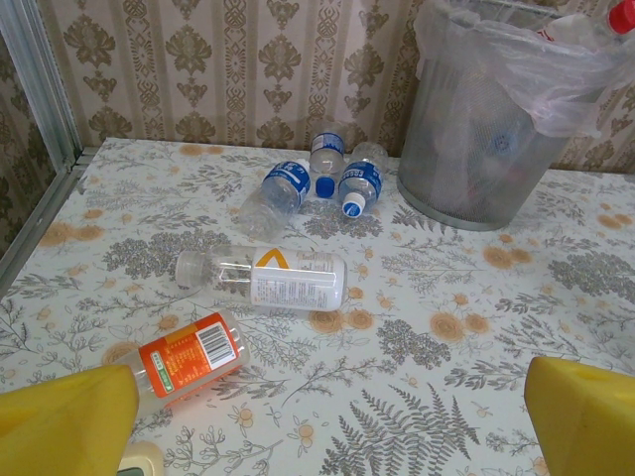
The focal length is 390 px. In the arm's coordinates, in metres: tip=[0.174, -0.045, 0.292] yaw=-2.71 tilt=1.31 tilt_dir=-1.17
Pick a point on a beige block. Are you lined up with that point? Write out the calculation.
Beige block: at (139, 461)
Spot straight below the gripper: below the picture
Error right in the picture ~ -0.113 m
Error up in the picture ~ 0.063 m
Picture right, in the arm's axes = (cos(yaw), sin(yaw)) = (cos(-2.71), sin(-2.71)) = (-0.908, -0.418)
Picture up, in the arm's axes = (-sin(yaw), cos(yaw)) = (0.418, -0.908)
Move = error right * picture right + error up * picture up = -0.113 * (-0.908, -0.418) + 0.063 * (0.418, -0.908) = (0.129, -0.010) m
New position = tip + move = (0.174, -0.045) + (0.129, -0.010) = (0.303, -0.055) m
Length of the move = sqrt(0.129**2 + (-0.010)**2) = 0.129 m
Lined up (within 0.02 m)? 0.129 >= 0.02, so no
